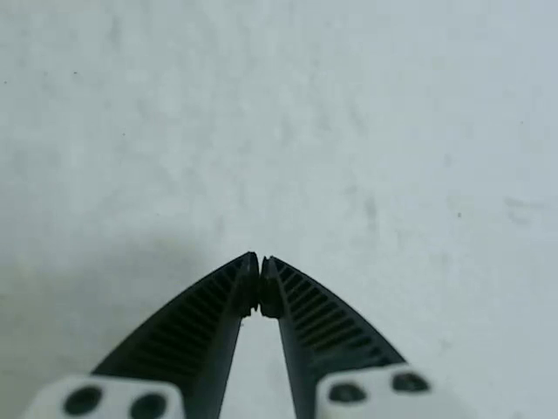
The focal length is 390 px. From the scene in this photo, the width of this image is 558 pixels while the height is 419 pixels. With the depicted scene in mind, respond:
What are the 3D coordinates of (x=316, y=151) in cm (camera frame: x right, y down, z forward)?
(1.3, -2.9, 19.2)

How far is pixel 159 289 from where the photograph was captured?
6.19 inches

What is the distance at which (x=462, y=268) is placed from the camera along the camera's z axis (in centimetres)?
20.6

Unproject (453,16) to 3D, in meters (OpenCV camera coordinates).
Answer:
(0.097, -0.115, 0.235)

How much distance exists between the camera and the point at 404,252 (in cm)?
19.7

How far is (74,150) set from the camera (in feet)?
0.521

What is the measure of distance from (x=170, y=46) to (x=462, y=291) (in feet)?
0.609

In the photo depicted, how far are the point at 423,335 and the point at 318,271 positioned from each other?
6.1 centimetres

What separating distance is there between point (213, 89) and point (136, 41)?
0.126 feet

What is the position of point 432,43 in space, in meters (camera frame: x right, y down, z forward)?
(0.081, -0.095, 0.226)

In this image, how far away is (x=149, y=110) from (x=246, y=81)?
4.7 centimetres

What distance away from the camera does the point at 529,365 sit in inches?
8.18

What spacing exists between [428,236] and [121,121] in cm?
15.5

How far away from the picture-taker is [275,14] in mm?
199

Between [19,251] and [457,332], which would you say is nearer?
[19,251]

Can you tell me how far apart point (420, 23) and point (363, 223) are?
0.407ft

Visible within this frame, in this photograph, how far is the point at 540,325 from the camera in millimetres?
215

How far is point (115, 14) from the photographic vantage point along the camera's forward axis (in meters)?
0.175

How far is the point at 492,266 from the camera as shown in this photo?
0.696ft
